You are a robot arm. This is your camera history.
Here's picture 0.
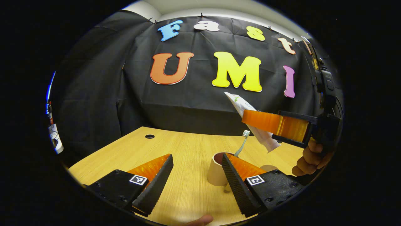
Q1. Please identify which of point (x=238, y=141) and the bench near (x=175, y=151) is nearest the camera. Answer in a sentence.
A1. It's the bench near (x=175, y=151).

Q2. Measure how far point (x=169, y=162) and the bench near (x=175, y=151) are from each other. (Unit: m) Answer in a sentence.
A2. That's roughly 0.282 m.

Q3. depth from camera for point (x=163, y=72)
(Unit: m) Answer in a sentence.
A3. I'd say 0.569 m.

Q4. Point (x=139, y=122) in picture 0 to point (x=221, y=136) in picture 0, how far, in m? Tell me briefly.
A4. ~0.573 m

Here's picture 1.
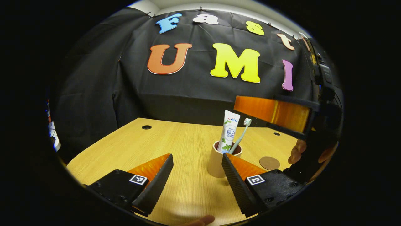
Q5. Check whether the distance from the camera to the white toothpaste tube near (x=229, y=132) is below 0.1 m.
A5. No.

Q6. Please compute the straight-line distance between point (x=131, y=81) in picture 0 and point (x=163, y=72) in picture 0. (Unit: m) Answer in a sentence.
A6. That's roughly 0.255 m.

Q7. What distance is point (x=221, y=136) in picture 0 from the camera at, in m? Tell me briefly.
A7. 0.590 m.

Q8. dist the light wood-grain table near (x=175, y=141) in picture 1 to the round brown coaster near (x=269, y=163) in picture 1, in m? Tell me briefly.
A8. Around 0.377 m, point to point.

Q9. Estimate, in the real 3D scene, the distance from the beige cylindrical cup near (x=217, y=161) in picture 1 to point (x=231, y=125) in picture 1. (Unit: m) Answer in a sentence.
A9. The distance is about 0.102 m.

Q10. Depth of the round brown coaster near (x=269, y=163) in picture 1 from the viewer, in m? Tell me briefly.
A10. Estimated at 0.260 m.

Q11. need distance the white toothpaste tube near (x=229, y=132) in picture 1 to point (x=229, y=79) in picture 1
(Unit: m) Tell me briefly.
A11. Estimated: 0.456 m.

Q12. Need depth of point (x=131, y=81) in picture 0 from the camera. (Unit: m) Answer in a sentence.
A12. It's about 0.546 m away.

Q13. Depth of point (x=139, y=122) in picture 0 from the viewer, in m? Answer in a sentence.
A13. I'd estimate 0.632 m.

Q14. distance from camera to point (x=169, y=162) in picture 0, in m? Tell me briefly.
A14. 0.119 m, roughly.

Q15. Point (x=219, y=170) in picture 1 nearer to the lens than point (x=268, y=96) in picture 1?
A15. Yes.

